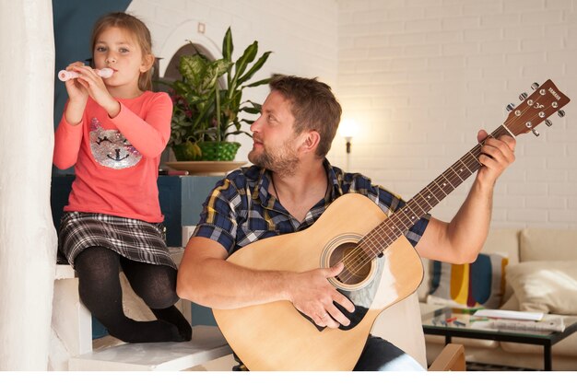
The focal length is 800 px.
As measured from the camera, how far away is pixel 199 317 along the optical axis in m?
3.00

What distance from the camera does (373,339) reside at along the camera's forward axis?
6.82 ft

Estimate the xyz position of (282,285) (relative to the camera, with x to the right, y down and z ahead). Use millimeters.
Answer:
(-14, 220, 1878)

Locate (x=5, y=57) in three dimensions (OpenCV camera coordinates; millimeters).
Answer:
(-636, -302, 1787)

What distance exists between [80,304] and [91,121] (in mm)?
500

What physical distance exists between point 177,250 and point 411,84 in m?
4.08

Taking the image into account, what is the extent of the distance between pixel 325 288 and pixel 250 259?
0.75 feet

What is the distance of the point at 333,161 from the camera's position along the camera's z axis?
21.3 feet

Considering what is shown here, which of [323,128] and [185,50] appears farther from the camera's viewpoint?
[185,50]

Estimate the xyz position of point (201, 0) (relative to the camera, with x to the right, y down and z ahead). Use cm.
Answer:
(-51, -113, 470)

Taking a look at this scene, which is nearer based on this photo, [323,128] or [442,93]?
[323,128]

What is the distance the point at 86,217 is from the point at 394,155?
4.38m

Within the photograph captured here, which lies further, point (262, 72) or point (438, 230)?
point (262, 72)

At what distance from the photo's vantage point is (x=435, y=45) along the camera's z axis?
6078 millimetres

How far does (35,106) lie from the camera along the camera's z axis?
1805 millimetres

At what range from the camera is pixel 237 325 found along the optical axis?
1.94 meters

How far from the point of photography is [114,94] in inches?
87.8

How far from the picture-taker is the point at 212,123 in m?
3.22

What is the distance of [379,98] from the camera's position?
6273 mm

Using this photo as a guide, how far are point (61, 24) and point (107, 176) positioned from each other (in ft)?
4.05

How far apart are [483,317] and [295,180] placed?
242 centimetres
